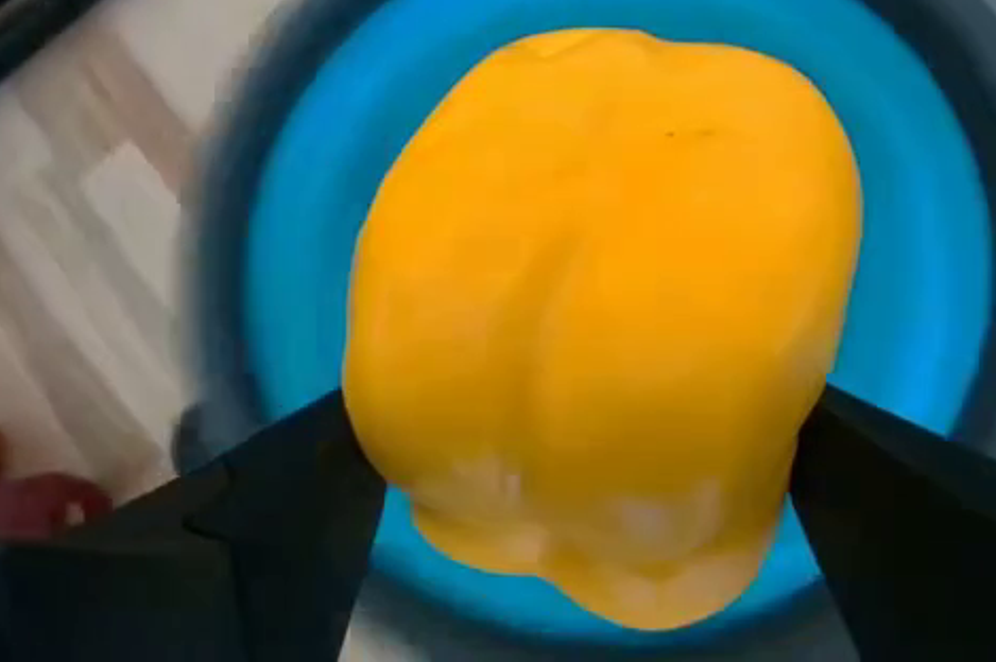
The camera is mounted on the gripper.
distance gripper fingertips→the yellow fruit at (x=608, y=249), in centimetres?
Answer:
The fingertips are 3.7 cm from the yellow fruit at (x=608, y=249).
